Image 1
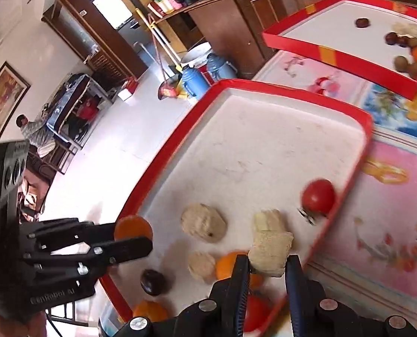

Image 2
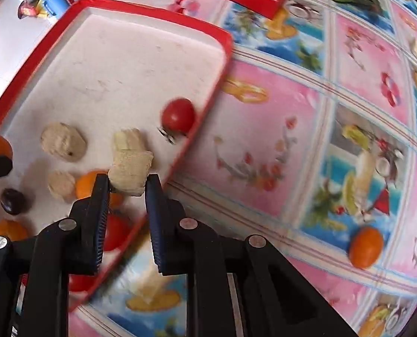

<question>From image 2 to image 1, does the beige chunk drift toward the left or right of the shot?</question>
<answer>right</answer>
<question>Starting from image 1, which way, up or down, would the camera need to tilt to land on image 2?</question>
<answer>down</answer>
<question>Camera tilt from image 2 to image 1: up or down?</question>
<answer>up</answer>
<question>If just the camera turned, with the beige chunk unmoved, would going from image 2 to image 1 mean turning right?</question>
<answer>no</answer>
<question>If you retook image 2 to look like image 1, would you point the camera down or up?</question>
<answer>up</answer>
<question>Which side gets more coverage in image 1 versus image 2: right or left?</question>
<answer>left</answer>
